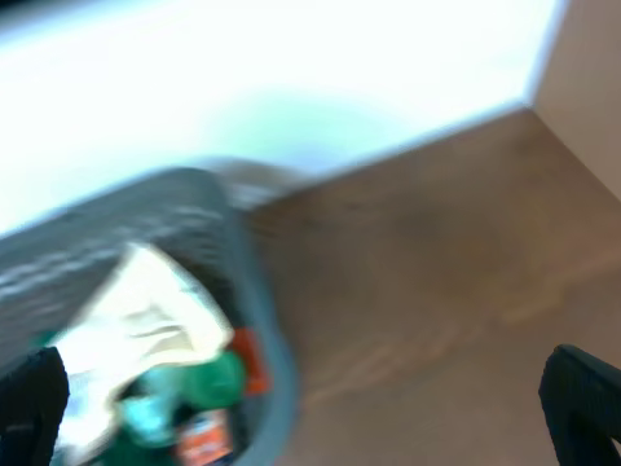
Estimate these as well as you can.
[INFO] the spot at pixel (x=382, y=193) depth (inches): 28
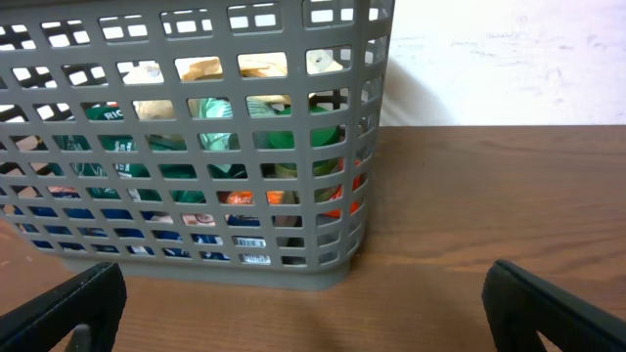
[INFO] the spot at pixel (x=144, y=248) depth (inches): 12
